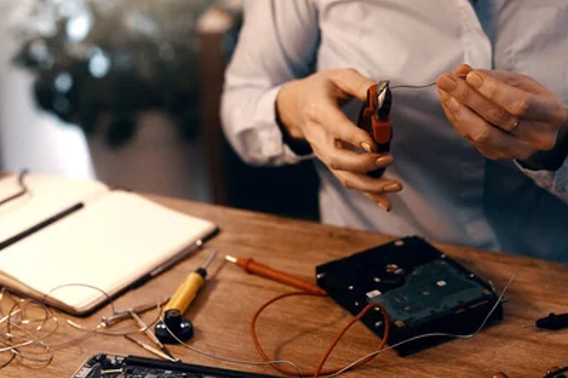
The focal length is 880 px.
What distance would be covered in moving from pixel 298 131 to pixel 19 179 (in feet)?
1.39

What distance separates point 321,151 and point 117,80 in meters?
1.17

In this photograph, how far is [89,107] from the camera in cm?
214

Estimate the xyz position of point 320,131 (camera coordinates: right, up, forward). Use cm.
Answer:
(4, 7, 108)

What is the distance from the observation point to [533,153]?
1.03m

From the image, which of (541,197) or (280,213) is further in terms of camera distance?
(280,213)

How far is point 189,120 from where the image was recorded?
7.21 ft

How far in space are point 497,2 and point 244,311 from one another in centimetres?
54

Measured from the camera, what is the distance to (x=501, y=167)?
4.11 feet

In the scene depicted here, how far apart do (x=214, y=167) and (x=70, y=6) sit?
57cm

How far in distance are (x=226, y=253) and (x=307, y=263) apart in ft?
0.35

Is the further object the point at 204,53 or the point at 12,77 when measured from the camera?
the point at 12,77

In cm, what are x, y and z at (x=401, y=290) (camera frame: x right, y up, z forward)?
(13, -11, 95)

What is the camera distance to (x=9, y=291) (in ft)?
3.39

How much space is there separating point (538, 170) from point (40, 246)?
2.04 ft

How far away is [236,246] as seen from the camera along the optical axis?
1121mm

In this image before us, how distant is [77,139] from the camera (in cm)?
276

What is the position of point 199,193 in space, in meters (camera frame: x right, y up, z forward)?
(-0.23, -0.01, 2.38)

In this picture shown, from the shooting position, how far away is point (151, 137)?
2.22 meters

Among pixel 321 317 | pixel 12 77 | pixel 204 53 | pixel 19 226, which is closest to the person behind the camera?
pixel 321 317

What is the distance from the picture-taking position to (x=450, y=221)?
1.28 meters

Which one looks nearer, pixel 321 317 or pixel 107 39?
pixel 321 317

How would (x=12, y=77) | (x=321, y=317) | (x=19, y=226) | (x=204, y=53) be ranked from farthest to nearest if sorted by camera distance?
(x=12, y=77), (x=204, y=53), (x=19, y=226), (x=321, y=317)
